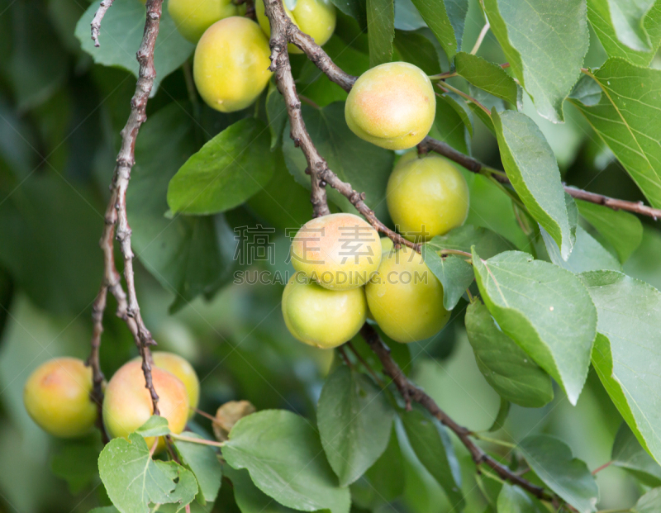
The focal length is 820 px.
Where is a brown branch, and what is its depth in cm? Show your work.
Position in the image: (441, 415)
Endpoints: (360, 333), (549, 500)
Span in pixels = sqrt((549 - 360)^2 + (500 - 333)^2) = 252 px
Physical span: about 12.5 cm
Depth = focal length * physical span / span in pixels = 820 * 12.5 / 252 = 40.7 cm
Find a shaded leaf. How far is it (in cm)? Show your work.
Position in the image: (542, 314)
Endpoints: (474, 251), (587, 375)
Span in pixels = sqrt((587 - 474)^2 + (375 - 251)^2) = 168 px
Physical span: about 6.2 cm
Depth = focal length * physical span / span in pixels = 820 * 6.2 / 168 = 30.3 cm
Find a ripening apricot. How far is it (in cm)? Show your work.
Position in the image: (231, 64)
Endpoints: (222, 111), (240, 16)
Span in pixels = sqrt((240 - 222)^2 + (111 - 16)^2) = 97 px
Physical span: about 4.5 cm
Depth = focal length * physical span / span in pixels = 820 * 4.5 / 97 = 38.0 cm
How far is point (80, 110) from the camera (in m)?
0.551
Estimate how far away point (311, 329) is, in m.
0.346
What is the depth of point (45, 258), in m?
0.536
